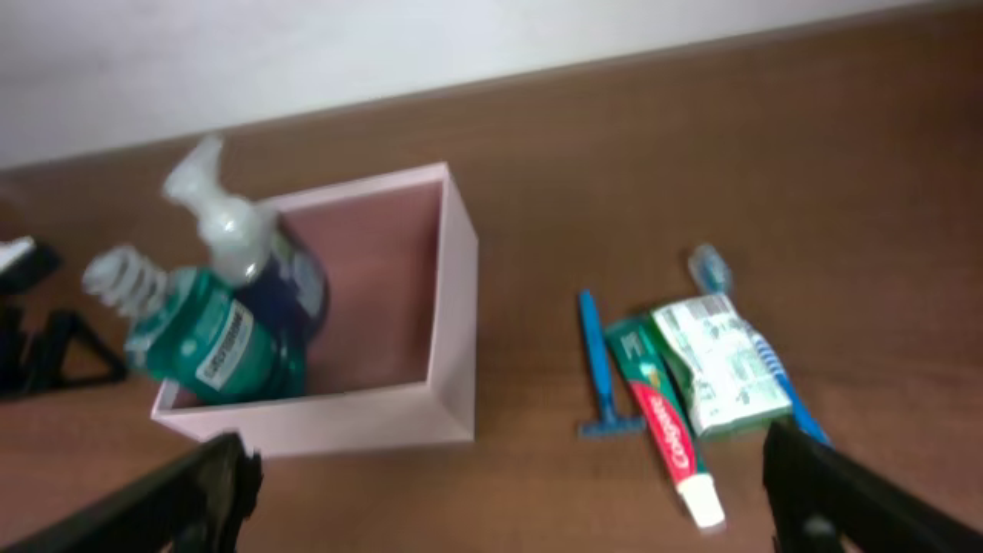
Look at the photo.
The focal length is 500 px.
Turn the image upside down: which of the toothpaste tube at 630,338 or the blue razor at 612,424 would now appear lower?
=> the toothpaste tube
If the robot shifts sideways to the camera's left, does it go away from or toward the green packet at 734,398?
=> away from
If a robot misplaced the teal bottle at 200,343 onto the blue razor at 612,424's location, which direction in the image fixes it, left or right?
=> left
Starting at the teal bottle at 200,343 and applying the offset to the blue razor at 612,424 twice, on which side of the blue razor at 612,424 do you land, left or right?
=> right
